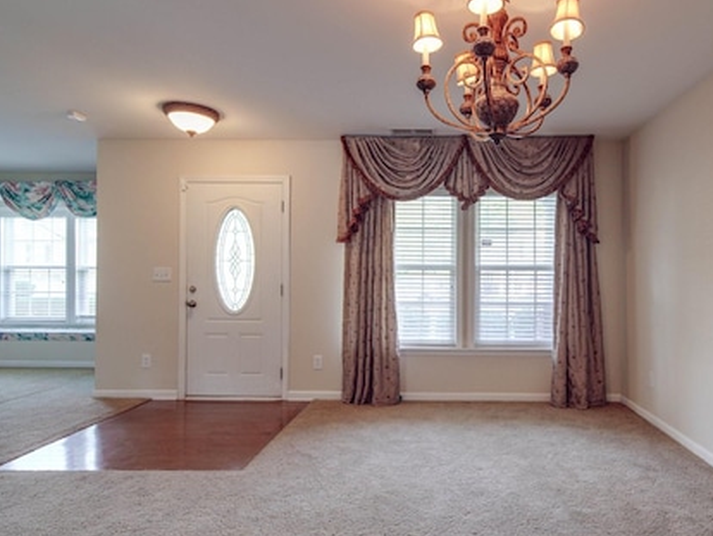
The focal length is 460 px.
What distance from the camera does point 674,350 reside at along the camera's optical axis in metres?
3.00

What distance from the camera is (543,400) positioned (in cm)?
396

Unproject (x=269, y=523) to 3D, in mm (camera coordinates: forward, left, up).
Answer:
(2235, 382, -1202)

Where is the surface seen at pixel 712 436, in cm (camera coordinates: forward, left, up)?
(250, -223, -106)

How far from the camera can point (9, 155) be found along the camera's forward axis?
5.82 m

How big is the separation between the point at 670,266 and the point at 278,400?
3573 mm

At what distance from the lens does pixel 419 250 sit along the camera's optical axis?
4.29 meters

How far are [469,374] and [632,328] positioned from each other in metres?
1.53

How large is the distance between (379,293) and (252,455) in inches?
67.7

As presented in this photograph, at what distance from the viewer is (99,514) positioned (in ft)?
8.02

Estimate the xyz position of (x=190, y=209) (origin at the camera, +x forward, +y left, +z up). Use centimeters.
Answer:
(469, 151, 55)

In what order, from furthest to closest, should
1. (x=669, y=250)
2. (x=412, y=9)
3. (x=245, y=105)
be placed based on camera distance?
(x=245, y=105) → (x=669, y=250) → (x=412, y=9)

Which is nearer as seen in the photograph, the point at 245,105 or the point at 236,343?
the point at 245,105

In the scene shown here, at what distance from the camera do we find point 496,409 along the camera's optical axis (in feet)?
12.6

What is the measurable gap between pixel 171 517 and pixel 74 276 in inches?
207

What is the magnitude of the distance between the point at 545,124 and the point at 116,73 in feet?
10.3

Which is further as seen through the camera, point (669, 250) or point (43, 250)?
point (43, 250)

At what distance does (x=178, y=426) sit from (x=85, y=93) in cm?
254

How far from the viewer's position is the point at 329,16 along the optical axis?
2369 mm

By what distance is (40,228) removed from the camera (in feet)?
22.5

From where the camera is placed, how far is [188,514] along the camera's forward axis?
238 centimetres

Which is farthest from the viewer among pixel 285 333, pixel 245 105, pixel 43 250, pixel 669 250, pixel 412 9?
pixel 43 250

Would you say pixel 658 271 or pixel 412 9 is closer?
pixel 412 9
